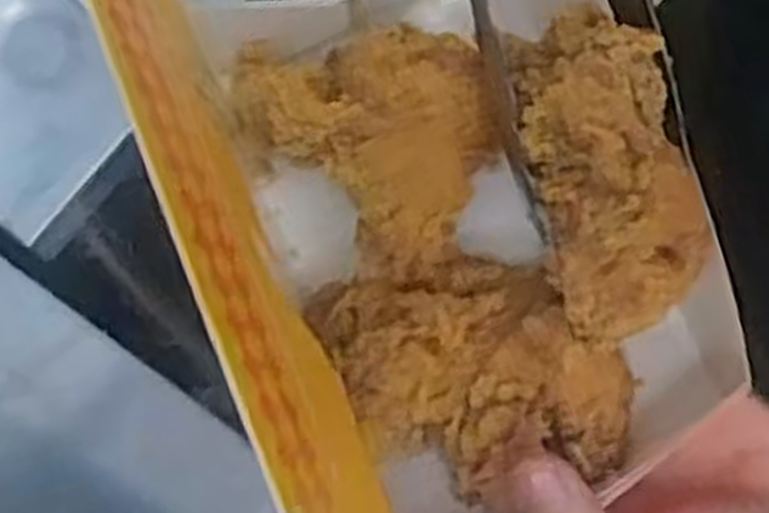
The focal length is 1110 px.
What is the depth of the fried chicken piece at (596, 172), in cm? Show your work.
Endpoints: (569, 10), (652, 326)
True size ≈ 9.2 cm
Apparent size = √((652 - 569)² + (326 - 10)²) = 327 px
Depth = focal length · true size / apparent size = 1110 · 9.2 / 327 = 31.2 cm
